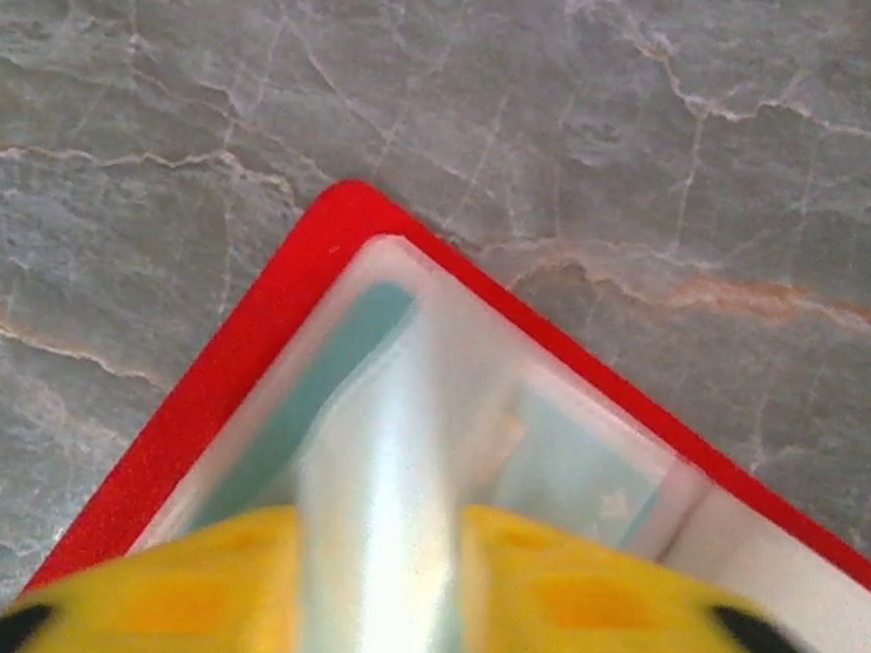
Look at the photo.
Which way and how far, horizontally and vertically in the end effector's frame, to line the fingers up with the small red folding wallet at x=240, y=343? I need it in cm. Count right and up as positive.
(-2.2, 2.2)
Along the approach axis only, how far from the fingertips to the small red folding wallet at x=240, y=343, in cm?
1.7
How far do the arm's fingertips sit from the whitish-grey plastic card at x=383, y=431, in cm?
1.6
